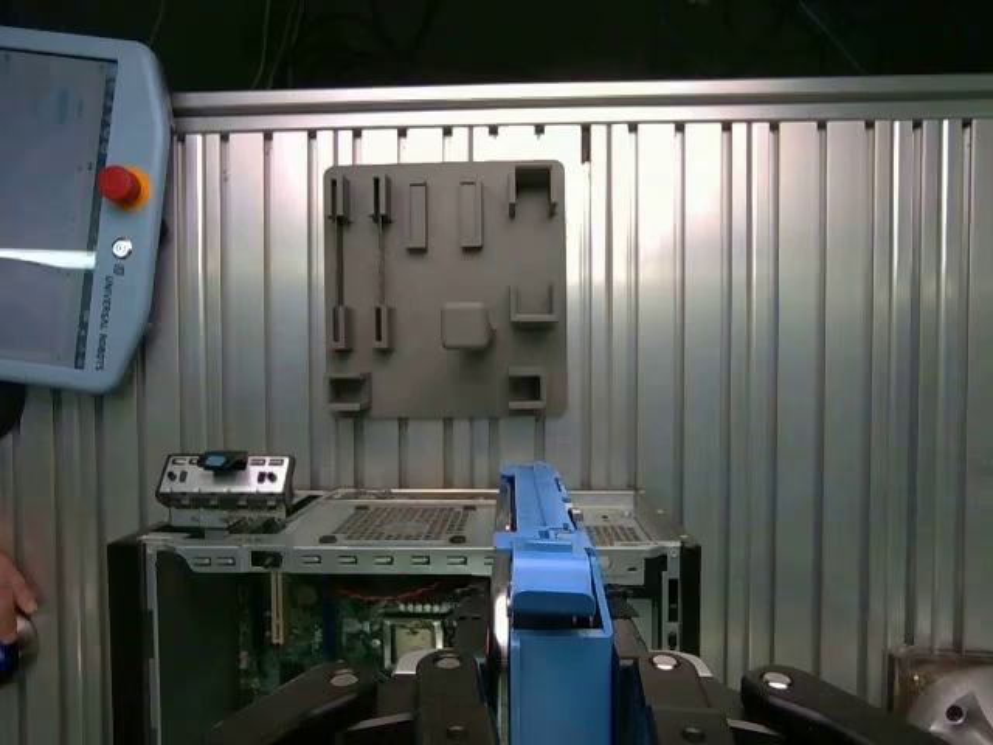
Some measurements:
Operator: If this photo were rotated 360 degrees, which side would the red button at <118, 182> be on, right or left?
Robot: left
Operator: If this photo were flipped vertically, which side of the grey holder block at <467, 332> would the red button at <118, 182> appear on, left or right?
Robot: left
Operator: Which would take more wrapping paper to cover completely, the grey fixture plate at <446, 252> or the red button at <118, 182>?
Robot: the grey fixture plate
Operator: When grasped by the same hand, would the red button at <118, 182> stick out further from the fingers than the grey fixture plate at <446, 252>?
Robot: no
